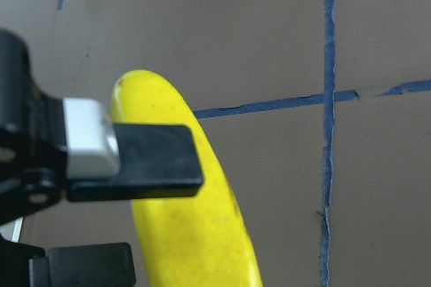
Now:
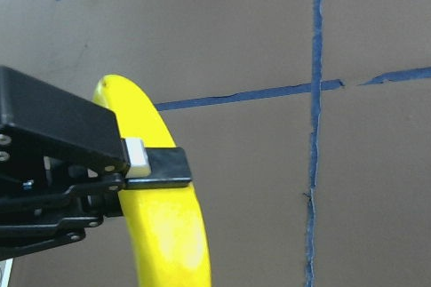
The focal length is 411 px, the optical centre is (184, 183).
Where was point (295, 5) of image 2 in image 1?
[306, 12]
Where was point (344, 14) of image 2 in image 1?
[358, 21]
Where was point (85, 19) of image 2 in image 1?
[87, 28]
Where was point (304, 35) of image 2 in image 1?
[315, 43]
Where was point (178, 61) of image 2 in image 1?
[182, 71]
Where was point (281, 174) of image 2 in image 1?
[292, 191]
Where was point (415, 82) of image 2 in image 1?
out of view
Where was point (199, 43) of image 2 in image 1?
[204, 53]
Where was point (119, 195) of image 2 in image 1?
moved
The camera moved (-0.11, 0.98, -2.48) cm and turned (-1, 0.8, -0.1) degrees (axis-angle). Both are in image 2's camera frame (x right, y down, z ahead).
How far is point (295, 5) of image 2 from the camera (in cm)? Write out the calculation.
Same point in image 1: (306, 12)
Lens distortion: small
Corrected for the turn = (306, 12) rotated by (1, -0.8, 0.1) degrees = (301, 4)
Disparity in x = 301 − 295 = 6 px, too small to triangulate
Depth by eye ≈ 44.0 cm
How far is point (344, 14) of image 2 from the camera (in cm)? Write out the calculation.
Same point in image 1: (358, 21)
Lens distortion: small
Corrected for the turn = (358, 21) rotated by (1, -0.8, 0.1) degrees = (353, 14)
Disparity in x = 353 − 344 = 9 px, too small to triangulate
Depth by eye ≈ 41.1 cm
